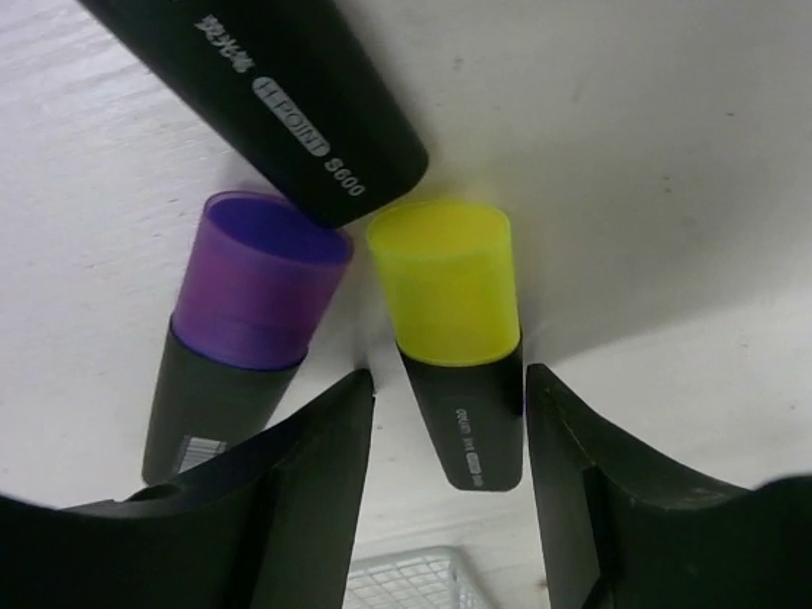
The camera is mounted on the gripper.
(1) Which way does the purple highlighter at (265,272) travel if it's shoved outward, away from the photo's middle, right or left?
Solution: Left
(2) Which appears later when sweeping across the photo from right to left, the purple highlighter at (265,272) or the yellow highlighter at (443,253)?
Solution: The purple highlighter
